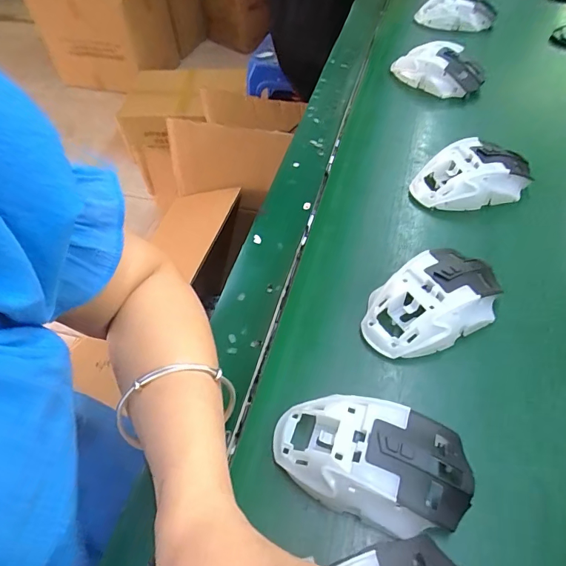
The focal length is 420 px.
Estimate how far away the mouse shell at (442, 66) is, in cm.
51.8
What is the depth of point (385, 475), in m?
0.230
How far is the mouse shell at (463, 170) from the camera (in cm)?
39.8
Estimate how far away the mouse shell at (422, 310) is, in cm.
31.3
